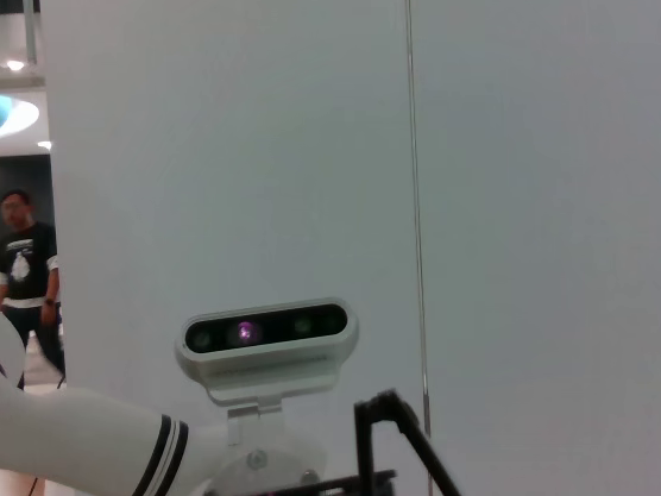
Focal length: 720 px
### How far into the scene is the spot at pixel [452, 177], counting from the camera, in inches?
about 30.8 inches

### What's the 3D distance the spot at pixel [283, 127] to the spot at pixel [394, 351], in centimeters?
about 27.6 centimeters

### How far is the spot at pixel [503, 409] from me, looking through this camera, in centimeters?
about 79.8 centimeters

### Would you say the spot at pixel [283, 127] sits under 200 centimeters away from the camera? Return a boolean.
true

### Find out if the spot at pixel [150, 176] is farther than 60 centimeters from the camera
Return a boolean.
true

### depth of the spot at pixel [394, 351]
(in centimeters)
about 79.9 centimeters

